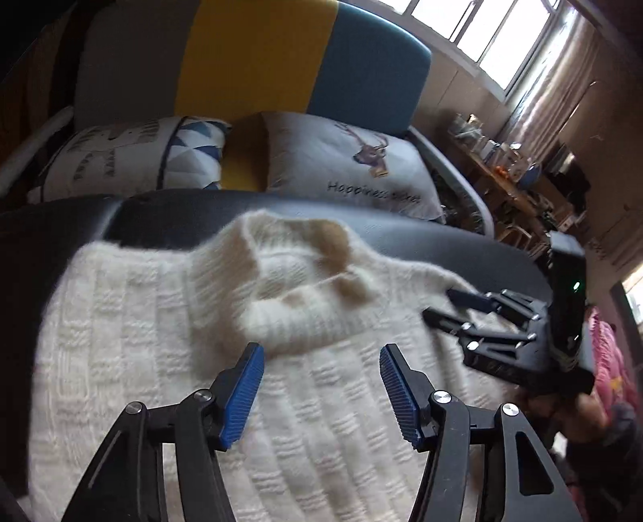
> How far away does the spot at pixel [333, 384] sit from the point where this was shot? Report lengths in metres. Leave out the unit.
0.143
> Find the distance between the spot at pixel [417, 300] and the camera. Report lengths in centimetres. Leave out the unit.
21.2
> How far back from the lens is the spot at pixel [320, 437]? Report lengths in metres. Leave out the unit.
0.120
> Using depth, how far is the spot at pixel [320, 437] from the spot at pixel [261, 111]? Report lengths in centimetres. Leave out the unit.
71.9
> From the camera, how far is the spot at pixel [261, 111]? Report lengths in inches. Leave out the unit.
21.6
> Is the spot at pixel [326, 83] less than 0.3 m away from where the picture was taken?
No
